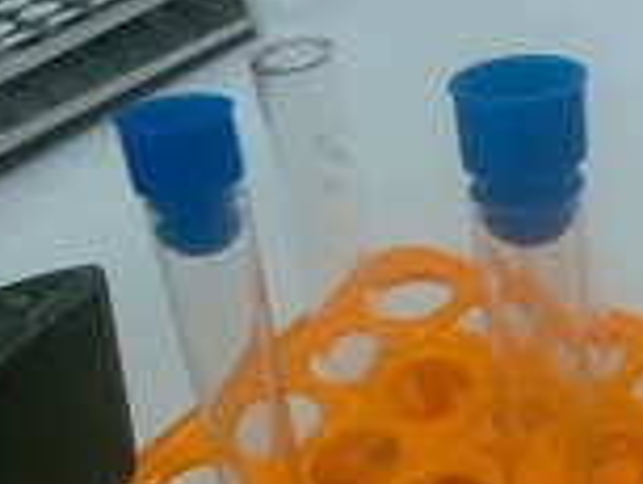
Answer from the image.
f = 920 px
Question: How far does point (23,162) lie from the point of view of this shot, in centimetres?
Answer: 43.0cm

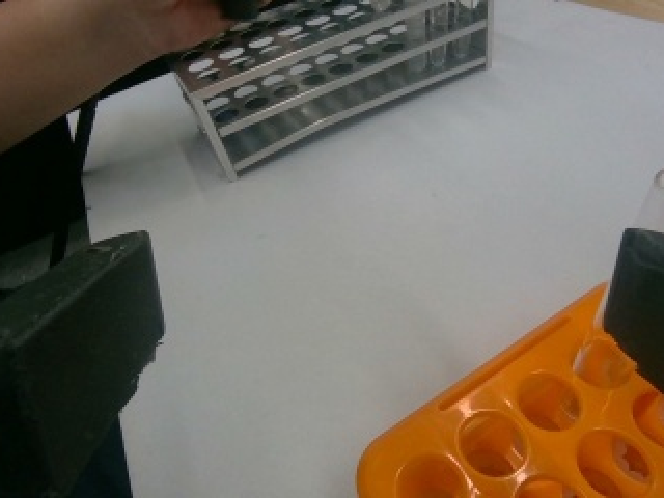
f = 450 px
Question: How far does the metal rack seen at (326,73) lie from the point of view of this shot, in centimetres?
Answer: 33.7cm

